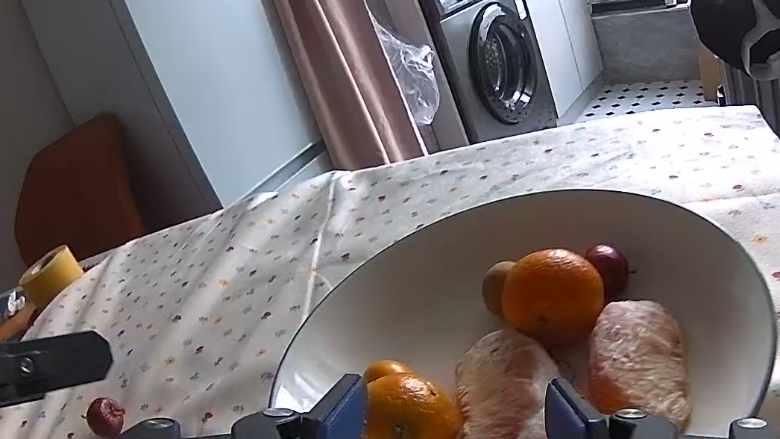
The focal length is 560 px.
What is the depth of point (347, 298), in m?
0.277
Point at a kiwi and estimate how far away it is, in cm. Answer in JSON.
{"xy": [496, 285], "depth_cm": 26.2}
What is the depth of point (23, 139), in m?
1.084
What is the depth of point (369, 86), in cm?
128.2
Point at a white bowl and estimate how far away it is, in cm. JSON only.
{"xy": [748, 278], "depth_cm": 19.2}
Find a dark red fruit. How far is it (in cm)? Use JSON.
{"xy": [608, 260], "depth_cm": 24.6}
